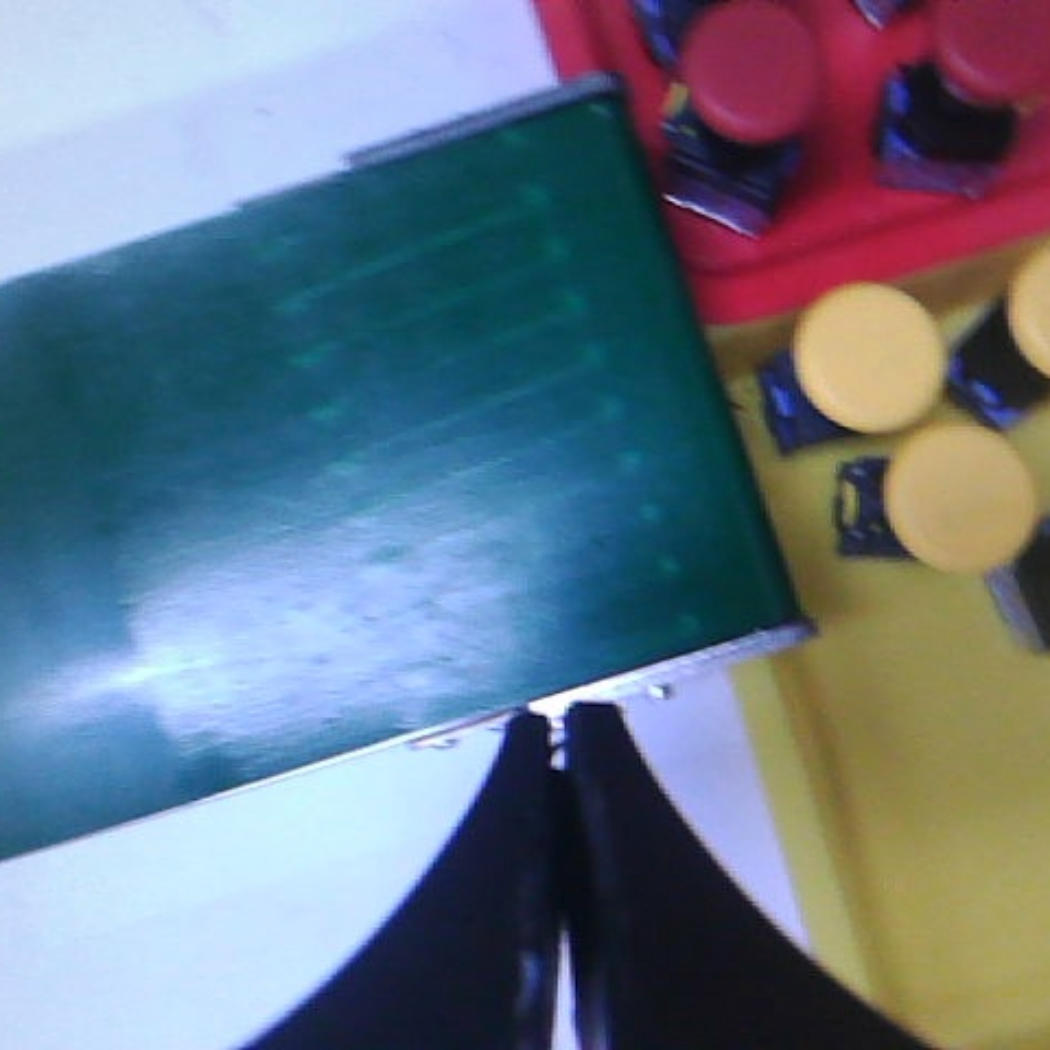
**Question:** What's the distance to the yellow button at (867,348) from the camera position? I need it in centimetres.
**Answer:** 27.9 cm.

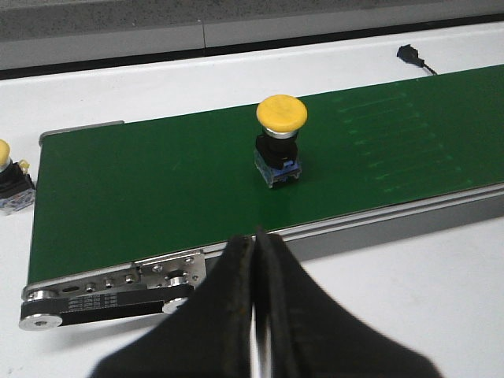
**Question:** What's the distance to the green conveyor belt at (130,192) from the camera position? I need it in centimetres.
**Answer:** 33.4 cm.

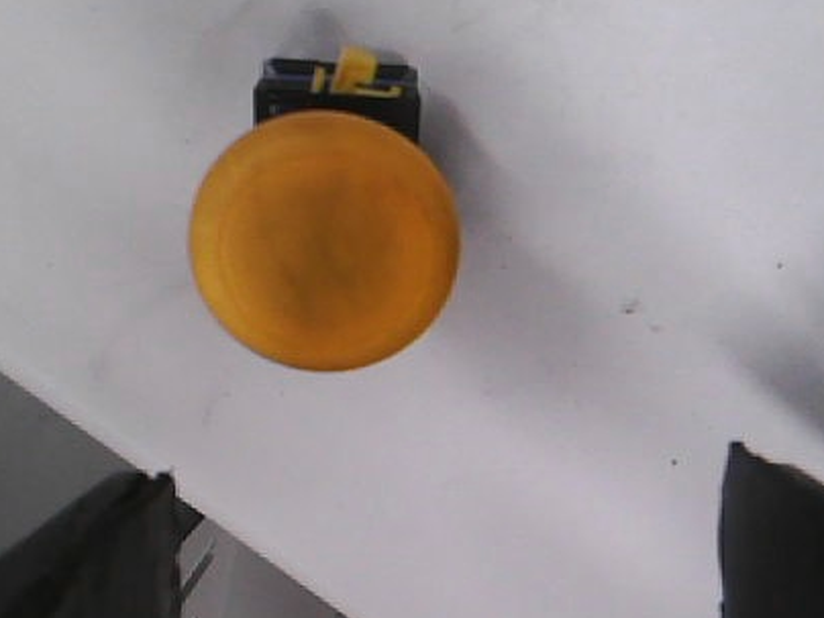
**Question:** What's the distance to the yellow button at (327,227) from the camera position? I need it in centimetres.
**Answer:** 14.0 cm.

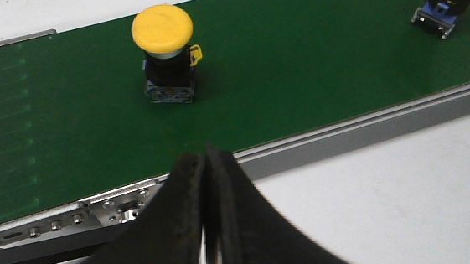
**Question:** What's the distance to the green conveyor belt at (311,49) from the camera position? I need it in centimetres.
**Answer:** 33.3 cm.

